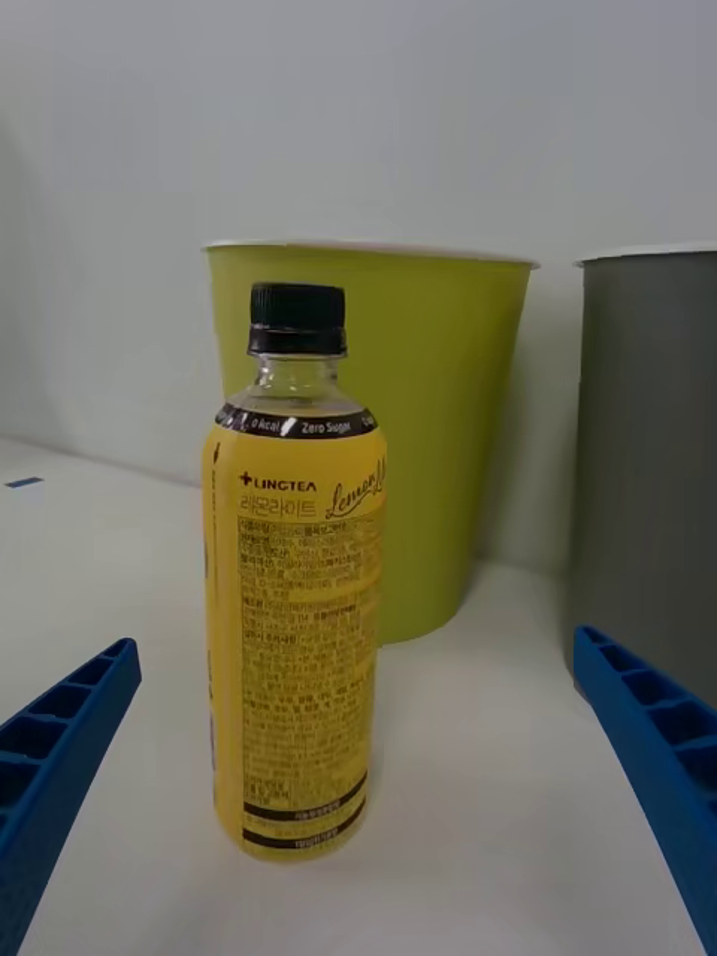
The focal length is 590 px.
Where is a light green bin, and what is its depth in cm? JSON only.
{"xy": [402, 433], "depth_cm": 31.3}
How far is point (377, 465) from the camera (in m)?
0.183
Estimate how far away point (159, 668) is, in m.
0.328
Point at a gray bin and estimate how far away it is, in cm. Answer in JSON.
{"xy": [650, 450], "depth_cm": 24.8}
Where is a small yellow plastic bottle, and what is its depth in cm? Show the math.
Position in the image: (295, 599)
Edge pixels: (205, 572), (381, 572)
Apparent size = 381 - 205 = 176 px
Physical size ≈ 5.8 cm
Distance = focal length × physical size / apparent size = 590 × 5.8 / 176 = 19.4 cm
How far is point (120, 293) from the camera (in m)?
0.613
